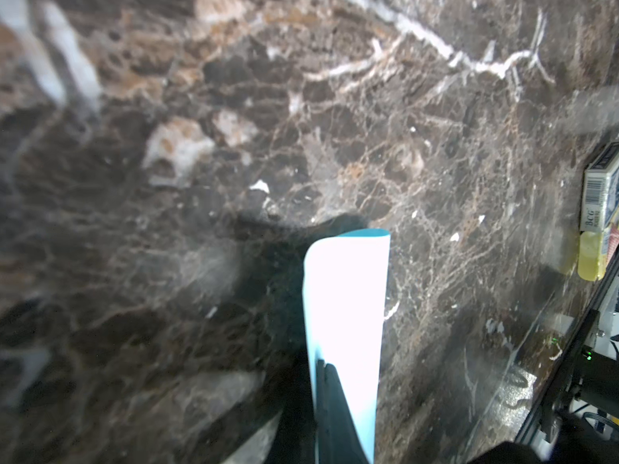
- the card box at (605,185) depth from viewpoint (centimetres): 25.6
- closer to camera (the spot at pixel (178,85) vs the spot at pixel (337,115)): spot at pixel (178,85)
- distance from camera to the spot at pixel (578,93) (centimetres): 21.8
